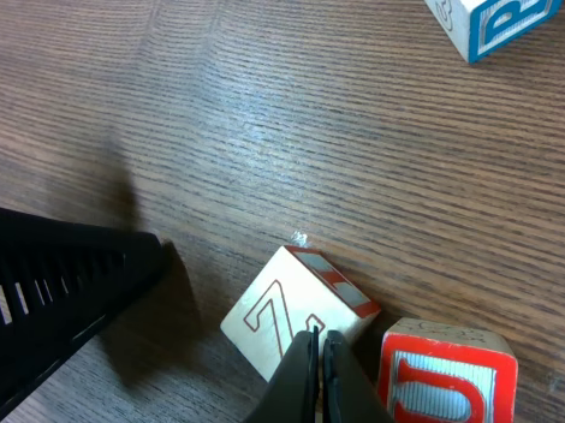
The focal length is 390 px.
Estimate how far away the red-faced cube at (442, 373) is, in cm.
8.3
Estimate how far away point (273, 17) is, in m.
0.15
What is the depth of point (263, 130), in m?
0.15
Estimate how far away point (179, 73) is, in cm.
16.6
